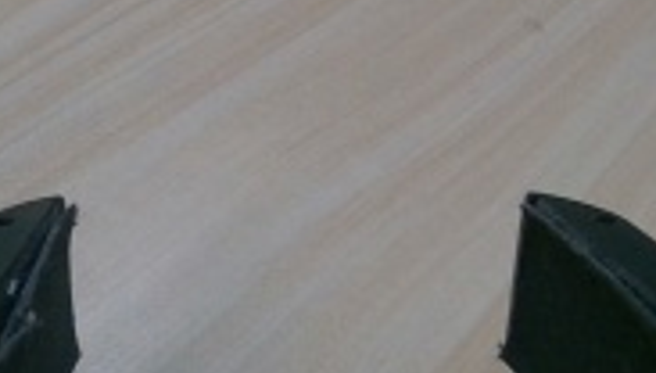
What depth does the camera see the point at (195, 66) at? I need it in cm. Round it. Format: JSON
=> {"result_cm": 19}
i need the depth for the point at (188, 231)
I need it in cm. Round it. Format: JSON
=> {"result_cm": 17}
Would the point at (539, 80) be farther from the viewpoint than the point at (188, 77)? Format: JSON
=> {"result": true}
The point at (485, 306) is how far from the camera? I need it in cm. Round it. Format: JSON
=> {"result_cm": 18}
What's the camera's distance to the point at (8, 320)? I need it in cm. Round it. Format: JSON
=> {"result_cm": 7}
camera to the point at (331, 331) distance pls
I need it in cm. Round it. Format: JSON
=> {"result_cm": 16}
